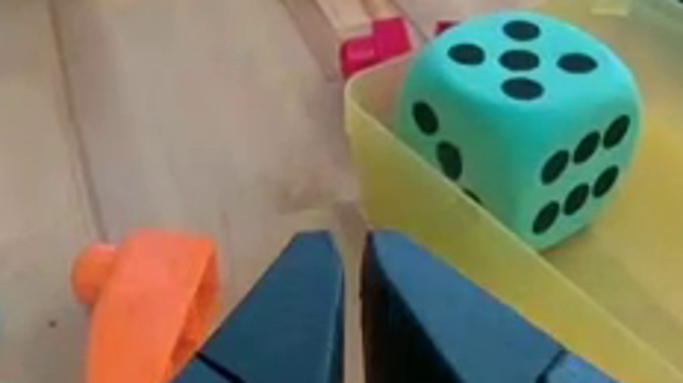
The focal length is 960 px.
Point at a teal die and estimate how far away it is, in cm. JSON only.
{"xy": [519, 98], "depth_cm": 38.9}
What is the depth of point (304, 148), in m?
0.501
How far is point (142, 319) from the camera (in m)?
0.369
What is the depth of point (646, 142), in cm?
49.6
